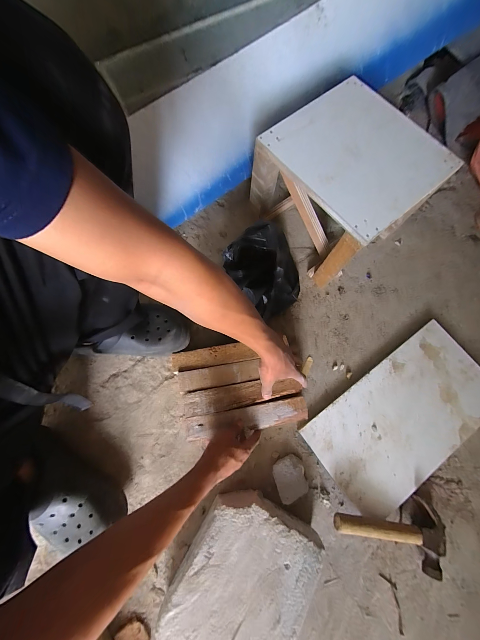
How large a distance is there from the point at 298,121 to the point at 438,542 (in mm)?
836

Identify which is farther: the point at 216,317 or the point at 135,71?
the point at 135,71

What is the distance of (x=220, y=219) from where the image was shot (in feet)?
2.137

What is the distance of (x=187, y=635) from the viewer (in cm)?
36.7

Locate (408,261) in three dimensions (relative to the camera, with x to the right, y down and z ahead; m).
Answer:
(0.453, -0.158, 0.642)

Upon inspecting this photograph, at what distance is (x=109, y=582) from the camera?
0.226m

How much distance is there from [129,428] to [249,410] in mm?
258

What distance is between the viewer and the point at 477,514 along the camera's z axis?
0.484 meters

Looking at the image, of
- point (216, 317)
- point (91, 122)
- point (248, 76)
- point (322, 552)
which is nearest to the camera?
point (91, 122)

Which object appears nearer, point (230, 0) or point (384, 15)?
point (230, 0)

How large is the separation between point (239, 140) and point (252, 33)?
0.188 metres

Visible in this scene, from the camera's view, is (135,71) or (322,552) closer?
(322,552)

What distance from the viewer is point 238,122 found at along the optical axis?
0.593 m

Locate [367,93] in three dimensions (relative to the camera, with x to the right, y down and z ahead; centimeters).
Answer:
(26.2, -46.5, 49.2)

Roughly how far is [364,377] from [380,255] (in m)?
0.334

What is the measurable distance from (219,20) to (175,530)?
0.865 meters

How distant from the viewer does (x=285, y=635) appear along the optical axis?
0.370 m

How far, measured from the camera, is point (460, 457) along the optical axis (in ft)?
1.680

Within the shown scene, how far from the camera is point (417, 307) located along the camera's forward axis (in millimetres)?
602

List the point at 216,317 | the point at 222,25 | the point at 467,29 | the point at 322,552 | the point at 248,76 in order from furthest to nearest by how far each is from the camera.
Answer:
the point at 467,29 > the point at 248,76 > the point at 222,25 > the point at 322,552 > the point at 216,317

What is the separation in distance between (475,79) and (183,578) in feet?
4.531

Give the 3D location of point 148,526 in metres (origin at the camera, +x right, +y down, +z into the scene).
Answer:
(-0.108, 0.242, 0.280)

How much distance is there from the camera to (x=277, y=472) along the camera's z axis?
472mm
